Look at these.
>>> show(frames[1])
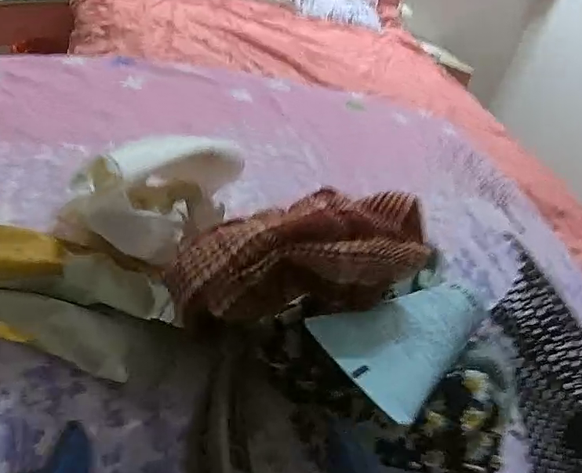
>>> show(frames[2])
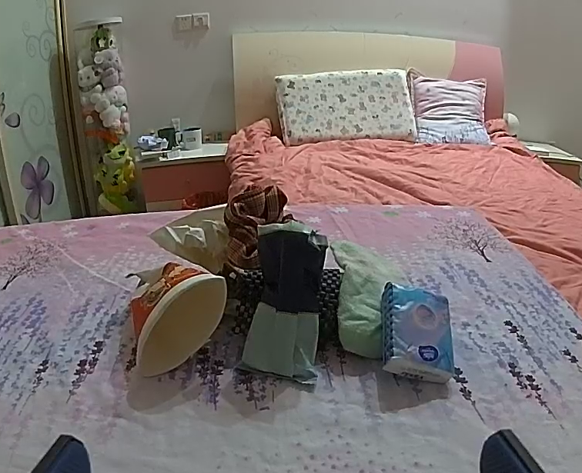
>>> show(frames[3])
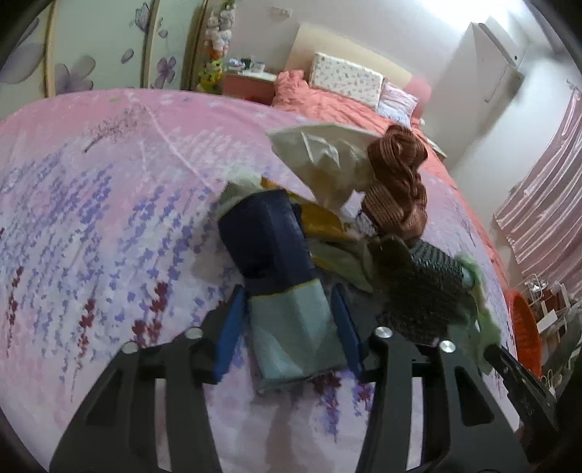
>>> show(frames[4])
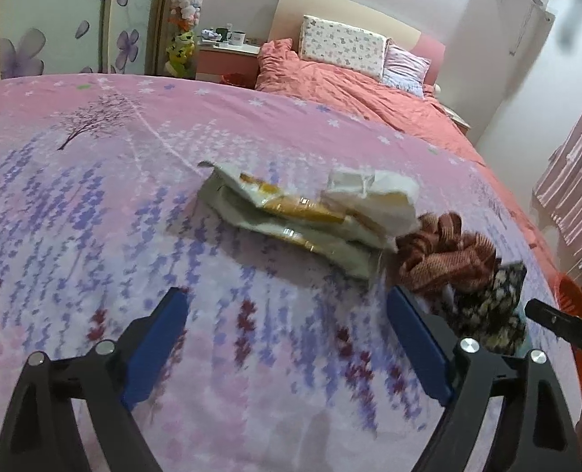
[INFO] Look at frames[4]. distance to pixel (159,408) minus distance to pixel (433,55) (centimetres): -162
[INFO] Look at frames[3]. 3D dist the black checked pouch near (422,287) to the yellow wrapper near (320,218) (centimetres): 8
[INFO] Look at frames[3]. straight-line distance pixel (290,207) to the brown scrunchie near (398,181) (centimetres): 7
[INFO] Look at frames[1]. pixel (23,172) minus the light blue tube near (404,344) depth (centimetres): 8
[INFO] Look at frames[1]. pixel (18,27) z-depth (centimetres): 149
